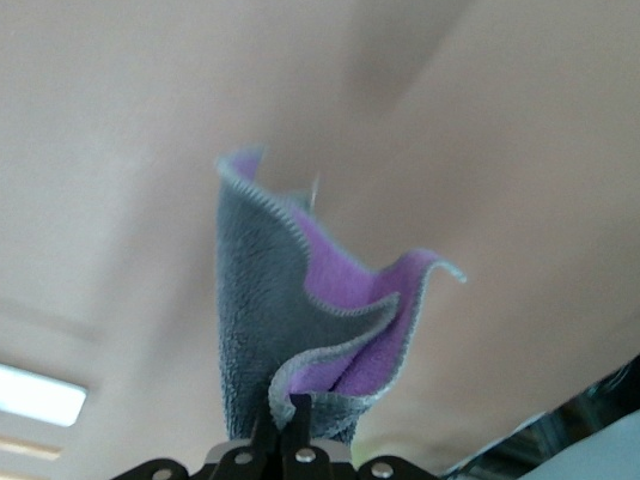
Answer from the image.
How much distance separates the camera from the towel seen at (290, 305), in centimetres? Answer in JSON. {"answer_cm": 17.0}
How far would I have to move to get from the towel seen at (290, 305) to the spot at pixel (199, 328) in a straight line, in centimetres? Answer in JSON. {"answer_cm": 51.1}
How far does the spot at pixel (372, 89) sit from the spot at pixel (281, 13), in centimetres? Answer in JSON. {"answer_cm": 11.0}
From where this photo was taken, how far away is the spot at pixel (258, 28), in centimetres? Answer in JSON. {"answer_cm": 42.1}
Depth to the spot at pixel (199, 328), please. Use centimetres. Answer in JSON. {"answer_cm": 64.5}
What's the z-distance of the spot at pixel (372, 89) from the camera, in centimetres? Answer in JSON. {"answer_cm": 45.6}
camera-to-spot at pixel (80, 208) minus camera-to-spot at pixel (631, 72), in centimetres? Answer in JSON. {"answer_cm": 7.4}
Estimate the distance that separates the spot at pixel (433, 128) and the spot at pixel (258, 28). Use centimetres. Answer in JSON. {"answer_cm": 19.9}
